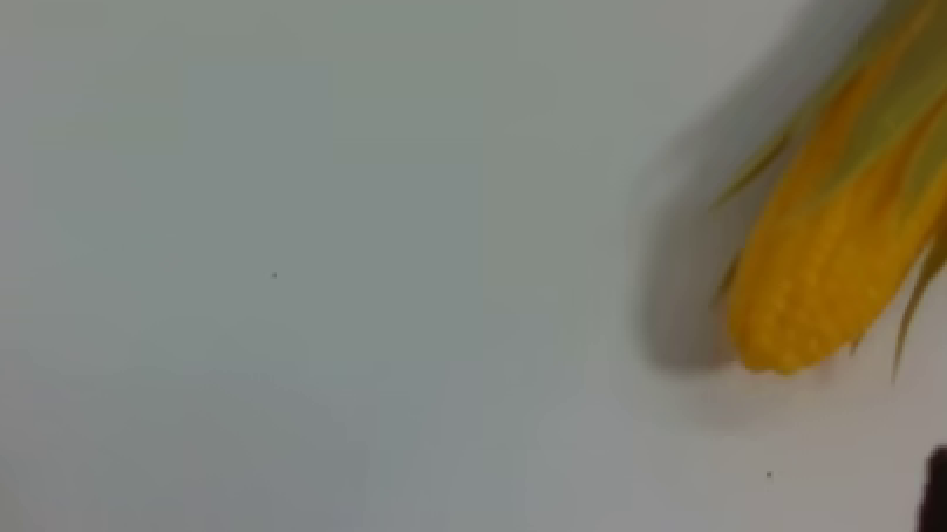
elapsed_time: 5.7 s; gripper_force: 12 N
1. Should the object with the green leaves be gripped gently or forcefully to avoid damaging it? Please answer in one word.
Gently
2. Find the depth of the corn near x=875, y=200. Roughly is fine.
35cm
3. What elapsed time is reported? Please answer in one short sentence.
The reported elapsed time is 5.7 s.
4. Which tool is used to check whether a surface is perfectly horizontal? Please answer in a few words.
A spirit level
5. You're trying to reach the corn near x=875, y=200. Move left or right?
right
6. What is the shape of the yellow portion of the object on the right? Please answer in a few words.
Elongated with a rounded tip
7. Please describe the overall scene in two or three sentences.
An ear of corn with green husk leaves lies on a plain, pale surface at the right of the view, casting a soft shadow to its left. The rest of the surface is largely empty apart from a couple of tiny dark specks. Part of a dark object is visible at the lower right edge.
